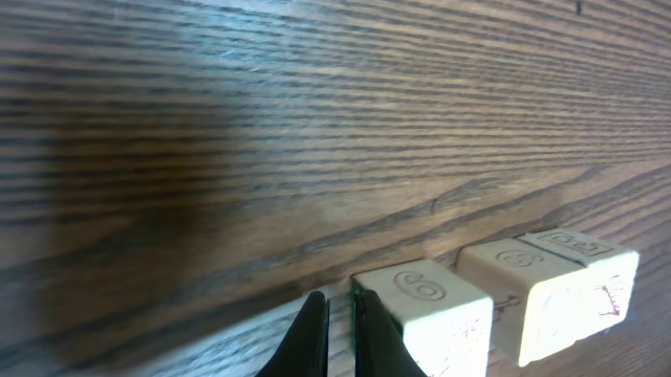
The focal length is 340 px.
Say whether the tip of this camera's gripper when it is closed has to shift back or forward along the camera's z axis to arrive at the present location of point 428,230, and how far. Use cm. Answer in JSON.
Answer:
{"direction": "forward", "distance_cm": 2.5}

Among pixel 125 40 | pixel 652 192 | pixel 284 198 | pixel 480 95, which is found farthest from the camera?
pixel 652 192

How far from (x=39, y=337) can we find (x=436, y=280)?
104 mm

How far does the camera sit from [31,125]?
0.07 meters

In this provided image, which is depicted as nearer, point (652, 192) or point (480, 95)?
point (480, 95)

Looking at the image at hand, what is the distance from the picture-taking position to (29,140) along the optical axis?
0.07 metres

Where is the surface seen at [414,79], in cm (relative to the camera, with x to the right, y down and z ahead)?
(2.4, -3.4, 10.5)

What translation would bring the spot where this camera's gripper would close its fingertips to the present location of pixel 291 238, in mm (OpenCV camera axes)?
(-12, -20, 4)

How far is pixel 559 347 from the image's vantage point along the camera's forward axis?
0.12m

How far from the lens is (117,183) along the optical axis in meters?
0.08

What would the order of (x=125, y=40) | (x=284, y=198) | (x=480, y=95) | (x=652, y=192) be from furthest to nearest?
1. (x=652, y=192)
2. (x=480, y=95)
3. (x=284, y=198)
4. (x=125, y=40)

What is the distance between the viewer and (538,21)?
0.12m

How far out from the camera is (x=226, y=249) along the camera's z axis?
0.301 feet

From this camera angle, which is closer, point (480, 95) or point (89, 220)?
point (89, 220)

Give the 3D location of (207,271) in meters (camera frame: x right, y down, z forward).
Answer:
(-0.035, 0.022, 0.091)

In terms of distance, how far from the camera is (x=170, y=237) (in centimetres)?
8.5

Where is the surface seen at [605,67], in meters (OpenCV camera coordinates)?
(0.114, -0.052, 0.142)

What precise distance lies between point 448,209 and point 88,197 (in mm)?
106

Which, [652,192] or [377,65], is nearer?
[377,65]

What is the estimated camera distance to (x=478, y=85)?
11.6cm

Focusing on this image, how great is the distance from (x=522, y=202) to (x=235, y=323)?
0.384ft

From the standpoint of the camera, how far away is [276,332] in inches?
4.08

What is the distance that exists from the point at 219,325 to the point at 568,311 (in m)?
0.11

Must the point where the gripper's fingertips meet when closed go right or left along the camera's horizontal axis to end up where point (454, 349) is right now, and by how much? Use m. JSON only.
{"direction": "right", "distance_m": 0.033}

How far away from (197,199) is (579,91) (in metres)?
0.15

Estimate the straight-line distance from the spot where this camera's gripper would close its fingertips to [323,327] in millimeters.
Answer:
18

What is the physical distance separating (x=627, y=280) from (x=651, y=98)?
3.75 inches
